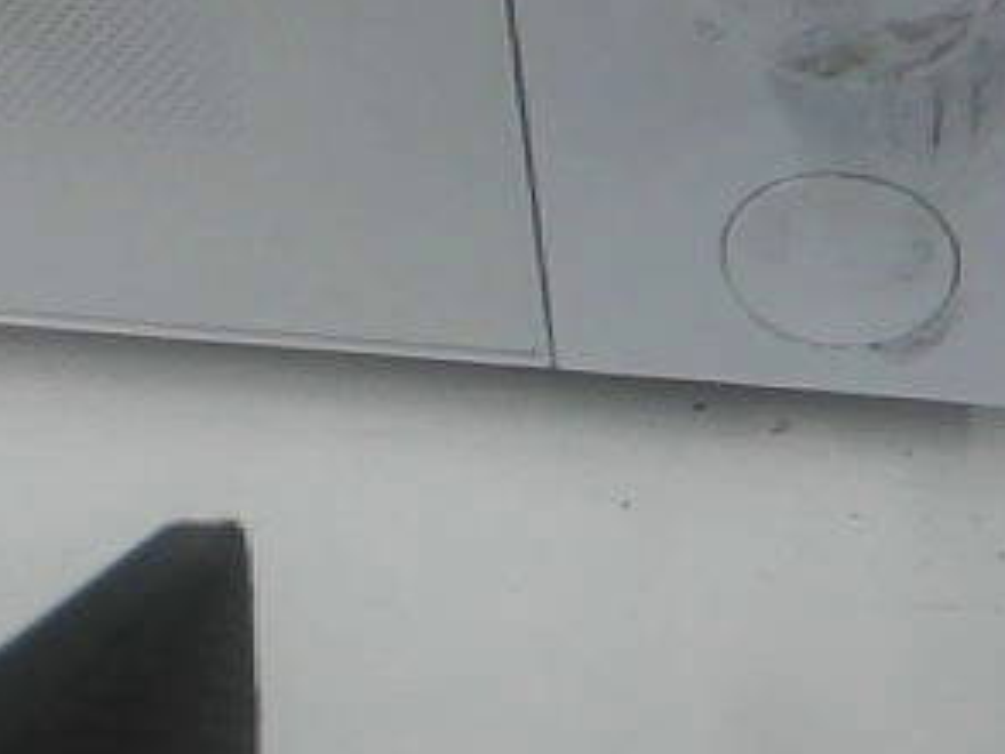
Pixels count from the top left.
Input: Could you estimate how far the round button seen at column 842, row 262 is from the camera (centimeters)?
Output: Approx. 26 centimeters.
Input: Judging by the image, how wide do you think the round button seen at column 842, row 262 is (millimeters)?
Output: Approx. 35 millimeters.
